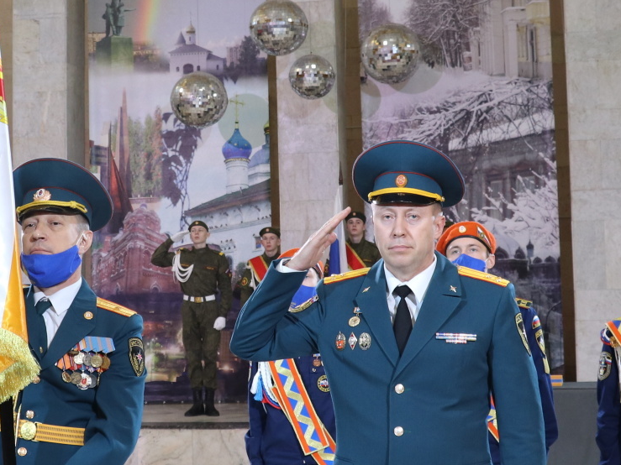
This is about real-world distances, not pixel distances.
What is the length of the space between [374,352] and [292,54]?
1014 centimetres

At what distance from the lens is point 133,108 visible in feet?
47.0

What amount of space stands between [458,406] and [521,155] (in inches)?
450

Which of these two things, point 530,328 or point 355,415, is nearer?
point 355,415

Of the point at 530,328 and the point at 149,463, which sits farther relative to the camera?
the point at 149,463

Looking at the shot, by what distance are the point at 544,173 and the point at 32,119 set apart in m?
5.51

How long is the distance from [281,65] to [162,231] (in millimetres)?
2389

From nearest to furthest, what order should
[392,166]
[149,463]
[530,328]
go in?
[392,166] < [530,328] < [149,463]

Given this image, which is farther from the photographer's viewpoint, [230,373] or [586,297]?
[230,373]

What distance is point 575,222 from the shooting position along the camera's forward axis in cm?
1266

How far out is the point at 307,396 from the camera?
5.12 metres

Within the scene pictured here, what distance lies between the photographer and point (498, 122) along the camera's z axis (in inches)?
577

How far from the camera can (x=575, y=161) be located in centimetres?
1270

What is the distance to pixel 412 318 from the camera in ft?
11.1

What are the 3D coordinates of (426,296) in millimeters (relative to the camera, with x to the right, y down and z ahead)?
(290, 162, 3356)

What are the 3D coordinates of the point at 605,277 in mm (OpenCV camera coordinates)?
(2712, 412, 12440)

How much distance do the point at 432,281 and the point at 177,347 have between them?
1174 centimetres

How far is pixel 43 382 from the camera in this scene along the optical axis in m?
3.32

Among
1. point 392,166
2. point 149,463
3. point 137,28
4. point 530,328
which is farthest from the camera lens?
point 137,28

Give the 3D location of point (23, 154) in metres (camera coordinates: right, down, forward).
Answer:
(-3.03, -0.82, 13.64)

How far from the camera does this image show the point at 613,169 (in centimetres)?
1260

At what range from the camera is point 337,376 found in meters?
3.42

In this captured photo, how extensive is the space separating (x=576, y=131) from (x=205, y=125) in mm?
3551
